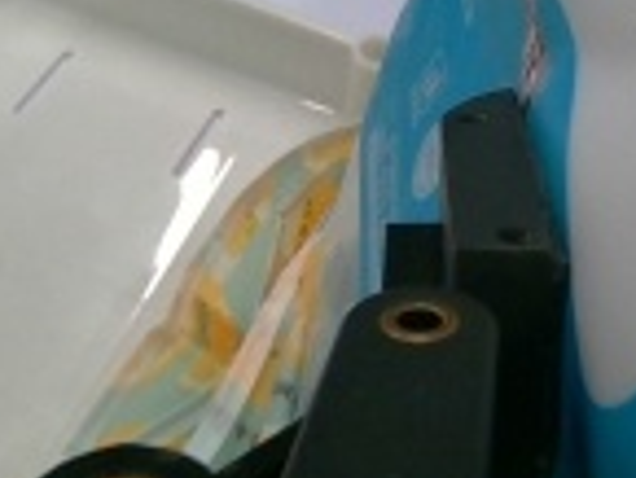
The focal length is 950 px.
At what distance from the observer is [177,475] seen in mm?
64

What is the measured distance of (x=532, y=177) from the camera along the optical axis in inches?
3.63

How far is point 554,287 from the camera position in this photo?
0.267ft

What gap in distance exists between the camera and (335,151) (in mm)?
298

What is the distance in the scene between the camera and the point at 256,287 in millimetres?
289

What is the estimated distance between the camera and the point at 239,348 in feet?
0.925

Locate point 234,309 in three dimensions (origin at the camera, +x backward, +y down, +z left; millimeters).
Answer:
(-287, 20, 23)

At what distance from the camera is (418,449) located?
0.061 metres

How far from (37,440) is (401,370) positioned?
23.8 centimetres

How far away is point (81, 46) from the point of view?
372 mm

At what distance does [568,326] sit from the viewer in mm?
83

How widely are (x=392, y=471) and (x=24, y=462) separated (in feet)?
0.796

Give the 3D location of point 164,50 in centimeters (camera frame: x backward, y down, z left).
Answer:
(-37.2, -7.3, 5.8)

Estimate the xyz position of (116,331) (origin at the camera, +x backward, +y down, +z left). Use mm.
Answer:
(-306, 28, 61)
